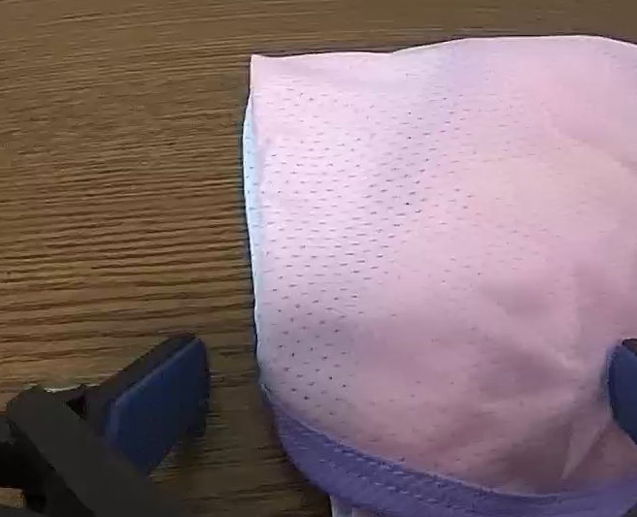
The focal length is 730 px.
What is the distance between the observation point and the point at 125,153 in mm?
209

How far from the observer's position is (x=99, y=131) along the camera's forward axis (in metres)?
0.214

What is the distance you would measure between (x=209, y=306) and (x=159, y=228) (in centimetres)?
2.9

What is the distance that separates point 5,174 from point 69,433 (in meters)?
0.138

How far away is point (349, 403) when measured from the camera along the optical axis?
5.35 inches

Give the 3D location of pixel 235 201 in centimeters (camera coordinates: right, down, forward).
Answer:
(-2.3, -1.5, 19.9)

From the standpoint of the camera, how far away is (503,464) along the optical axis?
0.137 m

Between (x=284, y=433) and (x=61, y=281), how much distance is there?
0.249ft

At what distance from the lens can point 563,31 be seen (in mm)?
258

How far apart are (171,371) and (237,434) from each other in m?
0.036

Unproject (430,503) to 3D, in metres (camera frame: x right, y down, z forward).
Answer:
(0.021, 0.048, 0.135)

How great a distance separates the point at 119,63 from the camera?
235 mm

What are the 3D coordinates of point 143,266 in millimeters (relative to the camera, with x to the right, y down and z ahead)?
(-46, 3, 185)

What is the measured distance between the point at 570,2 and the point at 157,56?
0.548 feet

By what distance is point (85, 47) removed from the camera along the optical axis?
0.240 metres

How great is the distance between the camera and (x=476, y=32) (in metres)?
0.254

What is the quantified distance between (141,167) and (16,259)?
0.046m

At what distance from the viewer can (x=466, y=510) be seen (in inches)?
5.32
